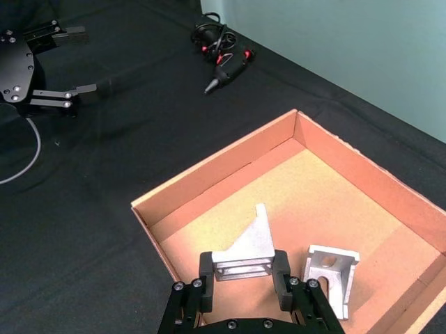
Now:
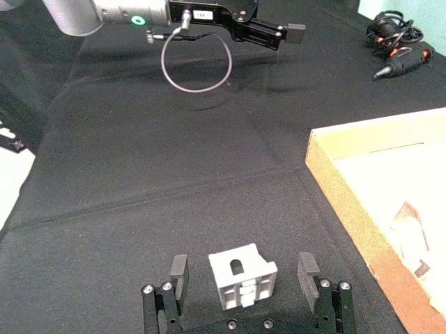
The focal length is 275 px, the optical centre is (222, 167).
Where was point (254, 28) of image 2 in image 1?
[37, 104]
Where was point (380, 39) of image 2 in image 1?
[204, 48]
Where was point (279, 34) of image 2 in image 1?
[68, 104]
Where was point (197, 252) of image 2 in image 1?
out of view
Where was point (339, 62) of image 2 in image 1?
[173, 79]
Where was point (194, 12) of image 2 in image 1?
out of view
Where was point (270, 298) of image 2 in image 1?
out of view
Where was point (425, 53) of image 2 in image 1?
[247, 53]
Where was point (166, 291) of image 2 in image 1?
out of view
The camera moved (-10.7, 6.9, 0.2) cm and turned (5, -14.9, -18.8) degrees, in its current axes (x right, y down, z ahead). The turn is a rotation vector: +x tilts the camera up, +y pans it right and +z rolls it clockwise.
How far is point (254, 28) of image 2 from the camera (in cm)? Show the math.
Match in image 1: (37, 104)
Lens distortion: small
Corrected for the turn = (37, 104) rotated by (-5, 14.9, 18.8) degrees = (150, 96)
Shift in x = 150 - 254 = -104 px
Pixels from centre = 150 - 222 = -72 px
Depth = (focal length · move right - pixels from centre · move ahead) / shift = (275 · (-10.7) - (-72) · 0.2) / (-104) = (-2942.5 - (-14.4)) / (-104) = -2928.1 / (-104) = 28.2 cm
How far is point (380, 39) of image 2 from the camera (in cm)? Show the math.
Match in image 1: (204, 48)
Lens distortion: small
Corrected for the turn = (204, 48) rotated by (-5, 14.9, 18.8) degrees = (310, 84)
Shift in x = 310 - 380 = -70 px
Pixels from centre = 310 - 222 = 88 px
Depth = (focal length · move right - pixels from centre · move ahead) / shift = (275 · (-10.7) - 88 · 0.2) / (-70) = (-2942.5 - 17.6) / (-70) = -2960.1 / (-70) = 42.3 cm
